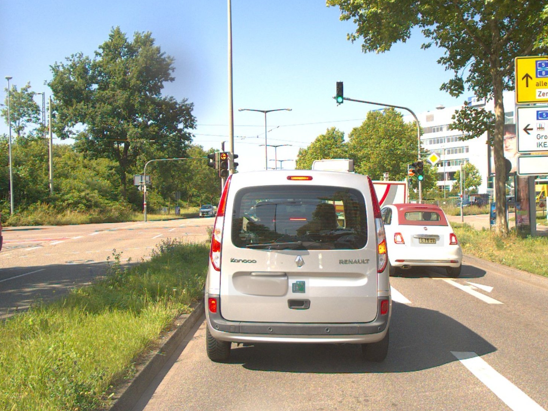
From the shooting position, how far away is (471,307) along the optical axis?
8.99 meters

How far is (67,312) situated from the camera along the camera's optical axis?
6.60 metres

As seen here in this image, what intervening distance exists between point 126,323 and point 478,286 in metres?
7.46

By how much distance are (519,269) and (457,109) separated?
8.28 metres

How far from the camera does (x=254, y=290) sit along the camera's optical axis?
5.38 m

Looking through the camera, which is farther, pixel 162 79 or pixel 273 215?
pixel 162 79

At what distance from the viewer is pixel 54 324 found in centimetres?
613

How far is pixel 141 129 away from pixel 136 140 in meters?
2.41

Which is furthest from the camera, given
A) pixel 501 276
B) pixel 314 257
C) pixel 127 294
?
pixel 501 276

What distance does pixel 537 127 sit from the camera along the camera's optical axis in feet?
50.4

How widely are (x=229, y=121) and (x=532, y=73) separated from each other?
1200cm

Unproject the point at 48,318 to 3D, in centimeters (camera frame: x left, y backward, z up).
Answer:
(242, -655, -116)

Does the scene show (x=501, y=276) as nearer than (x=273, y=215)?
No

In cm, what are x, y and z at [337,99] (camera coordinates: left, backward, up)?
(-253, -2375, 401)

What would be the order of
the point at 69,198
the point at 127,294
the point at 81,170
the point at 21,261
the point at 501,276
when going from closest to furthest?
the point at 127,294, the point at 501,276, the point at 21,261, the point at 69,198, the point at 81,170

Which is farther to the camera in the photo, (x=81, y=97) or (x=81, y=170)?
(x=81, y=97)

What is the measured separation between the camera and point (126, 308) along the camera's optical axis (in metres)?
7.14

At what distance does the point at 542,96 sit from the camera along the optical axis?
15.4m

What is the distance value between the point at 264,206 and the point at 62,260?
40.2ft

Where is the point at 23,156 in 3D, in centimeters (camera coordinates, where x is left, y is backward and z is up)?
(2270, -5501, 425)

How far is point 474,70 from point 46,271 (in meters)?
13.9

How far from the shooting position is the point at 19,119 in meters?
55.7

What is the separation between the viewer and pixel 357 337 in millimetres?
5275
